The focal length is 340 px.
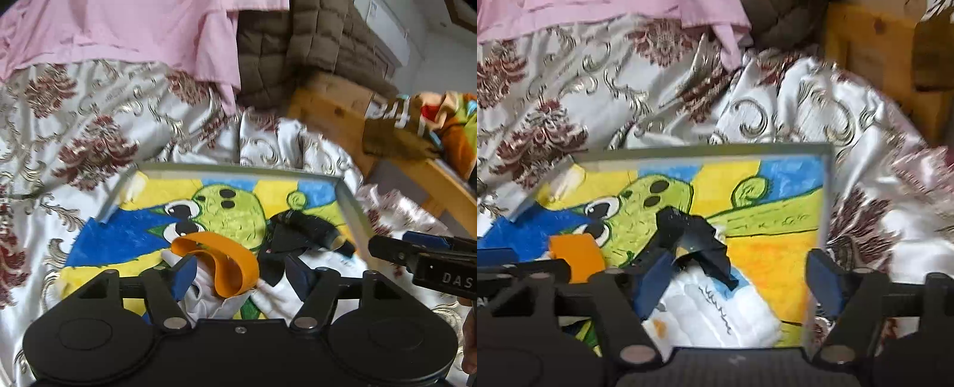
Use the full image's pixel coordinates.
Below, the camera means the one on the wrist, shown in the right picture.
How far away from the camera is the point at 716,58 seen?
1.953ft

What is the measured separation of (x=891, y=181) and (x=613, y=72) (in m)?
0.47

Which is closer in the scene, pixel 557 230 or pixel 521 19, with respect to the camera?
pixel 557 230

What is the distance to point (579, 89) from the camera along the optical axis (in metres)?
0.53

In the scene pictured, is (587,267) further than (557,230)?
No

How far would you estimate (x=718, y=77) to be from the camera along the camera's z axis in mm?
584

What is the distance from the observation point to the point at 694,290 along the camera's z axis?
209mm

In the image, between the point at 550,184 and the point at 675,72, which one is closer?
the point at 550,184

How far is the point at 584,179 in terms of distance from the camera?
436 millimetres

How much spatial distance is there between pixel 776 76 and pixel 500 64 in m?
0.56

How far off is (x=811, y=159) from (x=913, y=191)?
4.13 inches

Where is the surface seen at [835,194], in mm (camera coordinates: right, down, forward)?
(105, 2, 288)

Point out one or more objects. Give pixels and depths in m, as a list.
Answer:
- floral bedspread (550, 111): 0.501 m
- black cloth (688, 235): 0.217 m

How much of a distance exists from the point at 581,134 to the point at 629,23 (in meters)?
0.25

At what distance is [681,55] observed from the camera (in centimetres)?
57.2

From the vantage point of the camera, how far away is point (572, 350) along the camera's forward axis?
55 millimetres

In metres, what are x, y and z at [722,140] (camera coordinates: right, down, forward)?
(0.008, -0.068, 0.435)

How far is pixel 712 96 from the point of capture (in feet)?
1.89
